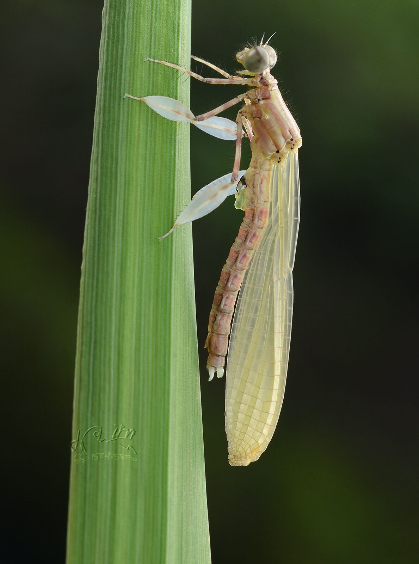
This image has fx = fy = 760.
Distance of the dragonfly located at x=250, y=247 from the lens (cm)? Leave out the unit.
Answer: 4.4
Under 8.8 centimetres from the camera, pixel x=240, y=435?
Answer: yes
The dragonfly located at x=250, y=247 is how far from pixel x=240, y=435 (cm)? Leave out the unit.
Answer: 1.1
How far away does pixel x=158, y=138 sit from the point where this was shot (cm)? Leave out the unit.
Answer: 3.3
how far away is pixel x=86, y=378 from the camera in this shot
(Unit: cm) Leave out the unit.
Answer: 3.1
what depth is pixel x=171, y=289 at
(Unit: cm) Leave out the unit.
Answer: 3.3
I want to know how far pixel x=86, y=378 is from pixel x=158, y=138. (Unit: cm) Leave out the unit.
Answer: 1.1
